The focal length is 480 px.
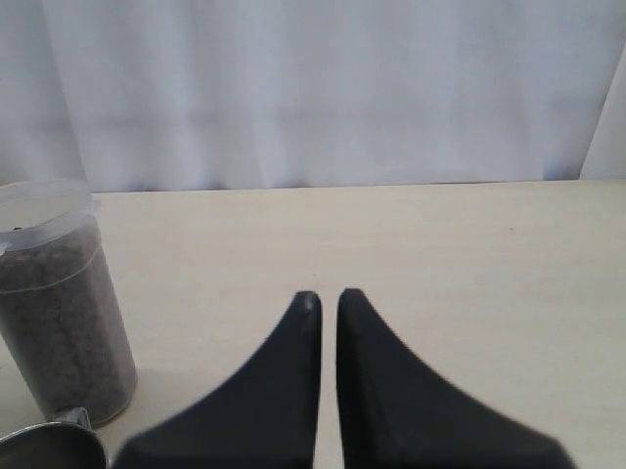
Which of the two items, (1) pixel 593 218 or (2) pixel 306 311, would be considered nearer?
(2) pixel 306 311

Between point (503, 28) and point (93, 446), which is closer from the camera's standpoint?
point (93, 446)

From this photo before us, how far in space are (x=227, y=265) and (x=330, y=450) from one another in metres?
0.272

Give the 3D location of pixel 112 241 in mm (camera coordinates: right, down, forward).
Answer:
(-260, 35, 633)

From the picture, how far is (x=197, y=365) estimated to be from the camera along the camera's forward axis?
0.421 meters

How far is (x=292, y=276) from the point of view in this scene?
54.0 cm

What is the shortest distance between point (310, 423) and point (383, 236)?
0.554 meters

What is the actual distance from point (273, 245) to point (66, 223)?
1.044 feet

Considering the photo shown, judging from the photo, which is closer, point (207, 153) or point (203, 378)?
point (203, 378)

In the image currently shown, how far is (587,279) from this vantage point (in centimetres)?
50.9

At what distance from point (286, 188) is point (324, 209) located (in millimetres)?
103

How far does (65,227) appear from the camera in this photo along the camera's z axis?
0.303 m

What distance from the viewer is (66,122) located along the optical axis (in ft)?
2.408

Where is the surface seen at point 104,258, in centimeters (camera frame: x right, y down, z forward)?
(-15.0, 3.1, 35.0)

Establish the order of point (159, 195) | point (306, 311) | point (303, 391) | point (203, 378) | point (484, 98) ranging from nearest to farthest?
point (303, 391) < point (306, 311) < point (203, 378) < point (484, 98) < point (159, 195)

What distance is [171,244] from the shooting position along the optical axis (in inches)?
24.31

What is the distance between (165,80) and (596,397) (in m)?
0.628

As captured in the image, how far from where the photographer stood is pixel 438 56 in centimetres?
65.7

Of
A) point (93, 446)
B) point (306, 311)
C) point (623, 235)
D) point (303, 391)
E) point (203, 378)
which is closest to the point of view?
point (303, 391)

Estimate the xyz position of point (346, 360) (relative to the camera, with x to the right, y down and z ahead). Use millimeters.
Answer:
(7, 28, 93)

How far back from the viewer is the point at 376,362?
81 millimetres

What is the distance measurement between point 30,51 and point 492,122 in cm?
66.2

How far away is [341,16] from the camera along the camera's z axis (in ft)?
2.087
